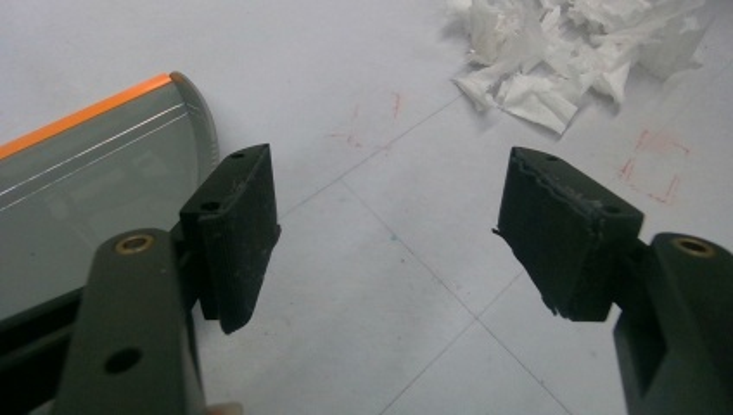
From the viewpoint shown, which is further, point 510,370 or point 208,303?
point 510,370

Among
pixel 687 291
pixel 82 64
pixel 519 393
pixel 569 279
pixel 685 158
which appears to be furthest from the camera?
pixel 82 64

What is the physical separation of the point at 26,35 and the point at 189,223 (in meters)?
0.269

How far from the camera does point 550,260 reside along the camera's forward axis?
0.287 ft

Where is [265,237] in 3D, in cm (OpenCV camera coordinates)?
(-2.7, 0.8, 10.1)

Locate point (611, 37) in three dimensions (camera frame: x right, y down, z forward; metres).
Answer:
(0.163, -0.112, 0.245)

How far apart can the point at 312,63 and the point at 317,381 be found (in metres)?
0.181

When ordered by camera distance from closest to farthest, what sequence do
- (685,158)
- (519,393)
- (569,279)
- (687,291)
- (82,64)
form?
(687,291) → (569,279) → (519,393) → (685,158) → (82,64)

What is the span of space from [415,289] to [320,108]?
116mm

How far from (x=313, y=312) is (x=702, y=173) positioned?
0.682ft

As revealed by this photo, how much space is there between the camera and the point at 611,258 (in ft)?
0.246

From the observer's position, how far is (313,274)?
0.164m

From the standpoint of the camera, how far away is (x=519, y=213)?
10.0 cm

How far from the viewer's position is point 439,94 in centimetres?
21.9

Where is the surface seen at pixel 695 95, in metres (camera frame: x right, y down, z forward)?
(0.195, -0.065, 0.218)

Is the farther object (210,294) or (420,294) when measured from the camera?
(420,294)

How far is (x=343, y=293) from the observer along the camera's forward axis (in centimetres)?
16.0

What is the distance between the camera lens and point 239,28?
0.816 feet

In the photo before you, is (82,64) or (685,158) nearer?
(685,158)

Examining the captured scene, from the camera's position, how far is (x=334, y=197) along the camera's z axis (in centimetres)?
18.4

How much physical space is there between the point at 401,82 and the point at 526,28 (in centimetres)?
9.8

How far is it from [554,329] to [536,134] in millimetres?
104

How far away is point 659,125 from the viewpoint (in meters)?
0.208
